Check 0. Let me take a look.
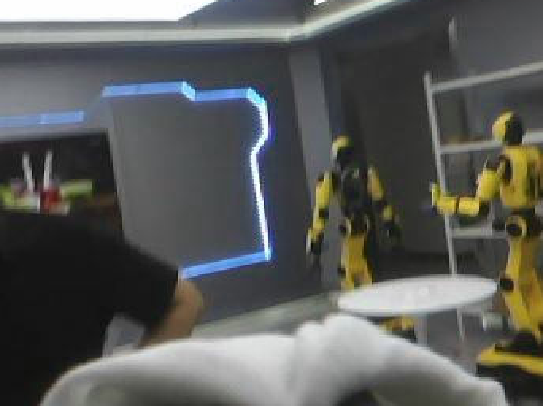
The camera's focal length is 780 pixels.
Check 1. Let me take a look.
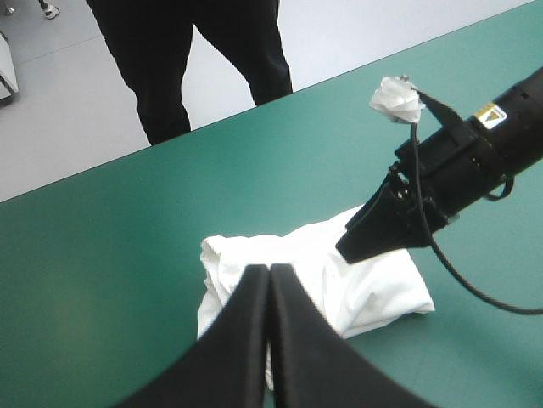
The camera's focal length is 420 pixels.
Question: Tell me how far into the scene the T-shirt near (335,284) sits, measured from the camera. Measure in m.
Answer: 0.51 m

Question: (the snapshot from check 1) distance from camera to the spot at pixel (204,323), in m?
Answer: 0.50 m

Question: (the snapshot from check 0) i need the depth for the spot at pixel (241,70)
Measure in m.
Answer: 5.53 m

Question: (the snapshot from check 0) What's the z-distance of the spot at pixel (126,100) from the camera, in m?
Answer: 5.09 m

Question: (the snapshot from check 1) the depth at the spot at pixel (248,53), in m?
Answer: 1.03 m

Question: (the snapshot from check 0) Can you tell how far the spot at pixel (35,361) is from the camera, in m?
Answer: 1.05 m

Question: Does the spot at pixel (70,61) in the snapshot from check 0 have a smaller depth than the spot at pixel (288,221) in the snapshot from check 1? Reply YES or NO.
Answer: NO

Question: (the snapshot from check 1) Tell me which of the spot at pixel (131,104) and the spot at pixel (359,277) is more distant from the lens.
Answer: the spot at pixel (131,104)

